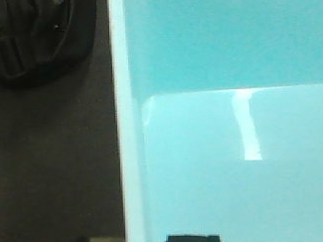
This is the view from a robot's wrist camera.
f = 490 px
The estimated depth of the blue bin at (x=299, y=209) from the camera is 0.225 meters.
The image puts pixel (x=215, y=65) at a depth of 0.238 meters.
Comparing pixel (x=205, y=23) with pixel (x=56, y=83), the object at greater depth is pixel (x=56, y=83).
